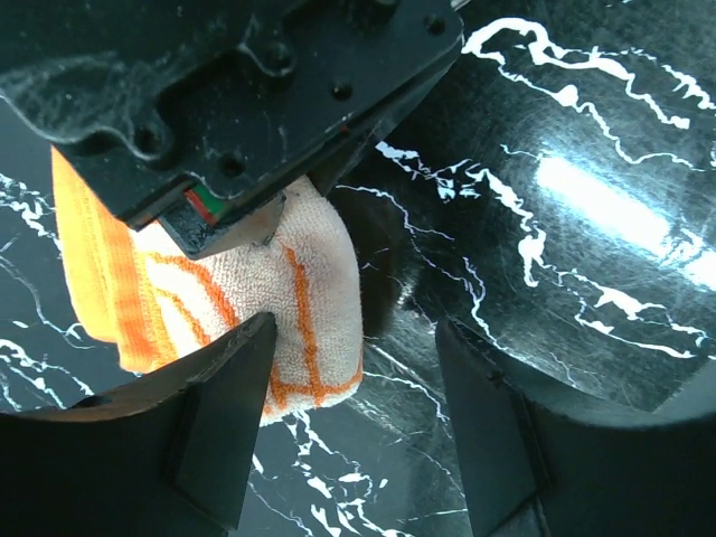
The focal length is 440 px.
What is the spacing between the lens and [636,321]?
167 mm

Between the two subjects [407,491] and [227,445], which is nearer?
[227,445]

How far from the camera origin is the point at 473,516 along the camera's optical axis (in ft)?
0.351

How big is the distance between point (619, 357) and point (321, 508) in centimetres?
16.6

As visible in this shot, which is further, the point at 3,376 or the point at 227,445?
the point at 3,376

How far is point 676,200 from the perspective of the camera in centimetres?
15.4

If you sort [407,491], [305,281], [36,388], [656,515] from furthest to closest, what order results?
[36,388]
[407,491]
[305,281]
[656,515]

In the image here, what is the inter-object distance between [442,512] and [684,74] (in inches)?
8.18

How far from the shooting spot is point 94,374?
0.257m

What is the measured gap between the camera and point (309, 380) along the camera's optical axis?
0.155 m

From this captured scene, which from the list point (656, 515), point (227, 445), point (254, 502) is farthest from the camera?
point (254, 502)

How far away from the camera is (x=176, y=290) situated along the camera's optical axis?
0.483 ft

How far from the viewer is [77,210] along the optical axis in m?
0.193

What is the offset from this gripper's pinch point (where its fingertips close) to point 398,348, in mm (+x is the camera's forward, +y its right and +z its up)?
(49, 20, -15)

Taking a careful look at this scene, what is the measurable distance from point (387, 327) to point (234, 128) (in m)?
0.146

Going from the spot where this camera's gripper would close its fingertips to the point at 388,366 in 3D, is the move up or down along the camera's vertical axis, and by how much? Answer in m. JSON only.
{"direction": "down", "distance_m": 0.024}

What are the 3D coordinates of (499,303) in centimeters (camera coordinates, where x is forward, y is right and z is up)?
(18.1, 5.8, -1.3)

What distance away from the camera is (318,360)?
0.154 metres

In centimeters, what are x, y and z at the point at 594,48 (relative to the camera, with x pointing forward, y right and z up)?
(15.0, 8.2, 7.8)

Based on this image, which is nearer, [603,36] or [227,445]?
[227,445]

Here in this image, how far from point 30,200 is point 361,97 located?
0.251 meters

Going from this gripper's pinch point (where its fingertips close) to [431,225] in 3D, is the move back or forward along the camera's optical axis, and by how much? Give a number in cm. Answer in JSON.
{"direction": "forward", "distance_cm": 3.1}

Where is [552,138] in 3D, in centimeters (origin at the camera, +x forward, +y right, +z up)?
(16.1, 7.1, 5.0)

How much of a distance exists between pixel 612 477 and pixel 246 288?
115 mm

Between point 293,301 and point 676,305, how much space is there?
0.466ft

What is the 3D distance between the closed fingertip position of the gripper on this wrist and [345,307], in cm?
0.9

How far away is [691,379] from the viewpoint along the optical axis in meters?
0.167
